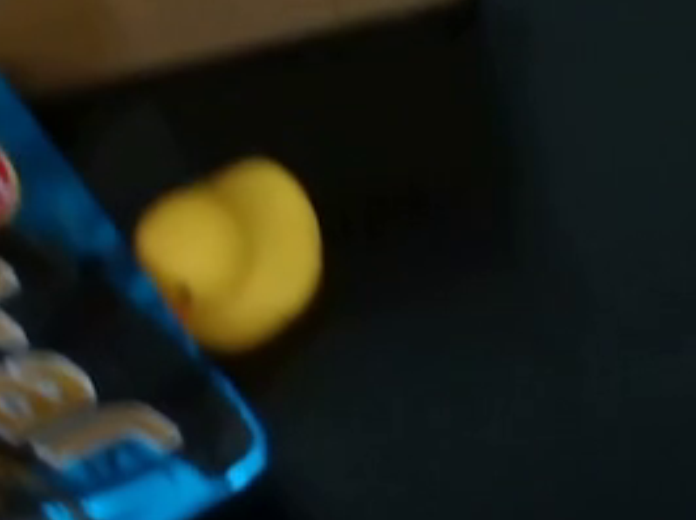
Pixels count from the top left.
How far into the scene is the toy duck, counting from the camera in centimetres?
Answer: 40.7 centimeters.
Do you know how wide the toy duck is in centimetres?
Answer: 4.6 centimeters.
